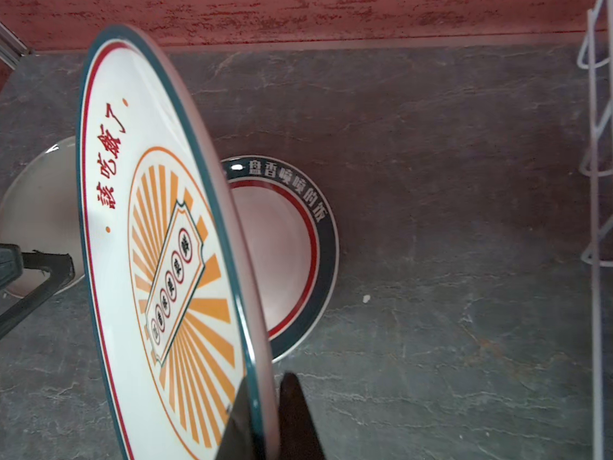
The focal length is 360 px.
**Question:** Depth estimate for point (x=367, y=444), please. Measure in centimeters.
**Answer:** 31

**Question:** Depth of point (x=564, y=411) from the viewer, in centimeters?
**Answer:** 30

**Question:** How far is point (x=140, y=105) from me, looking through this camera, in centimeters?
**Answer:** 13

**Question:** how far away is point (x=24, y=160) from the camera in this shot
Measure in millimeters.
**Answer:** 493

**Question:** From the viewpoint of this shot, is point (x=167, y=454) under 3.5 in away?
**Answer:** No

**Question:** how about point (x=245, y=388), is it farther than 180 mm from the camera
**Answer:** No

